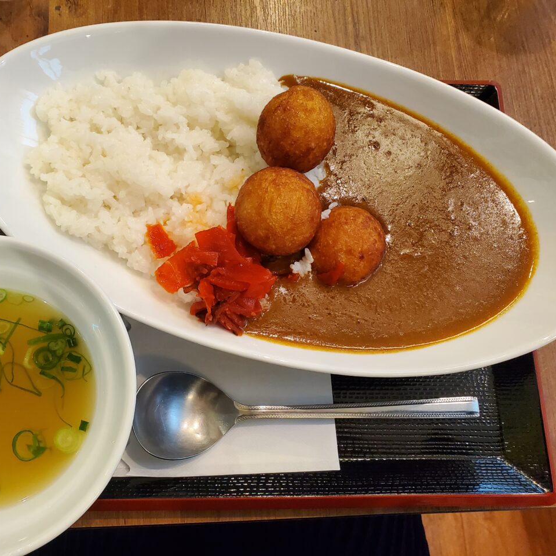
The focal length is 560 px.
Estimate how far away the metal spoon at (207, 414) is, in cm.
28.8
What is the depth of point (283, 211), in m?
0.26
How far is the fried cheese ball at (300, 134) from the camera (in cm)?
29.3
